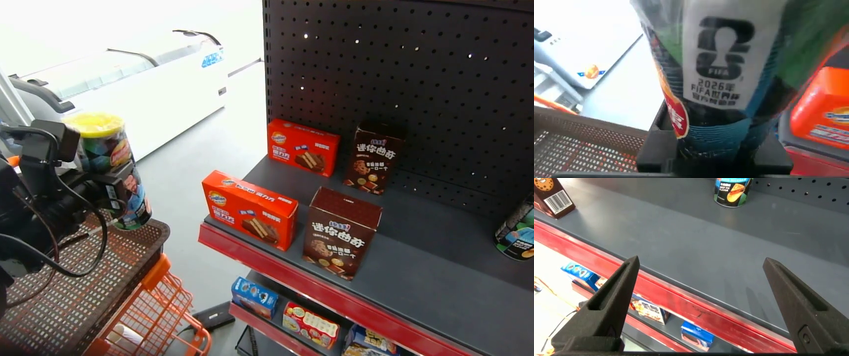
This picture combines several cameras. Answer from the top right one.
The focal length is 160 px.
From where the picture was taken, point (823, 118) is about 17.3 cm away.
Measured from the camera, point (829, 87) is 15.9 cm away.
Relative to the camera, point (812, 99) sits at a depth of 17.2 cm.
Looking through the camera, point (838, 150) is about 19.4 cm away.
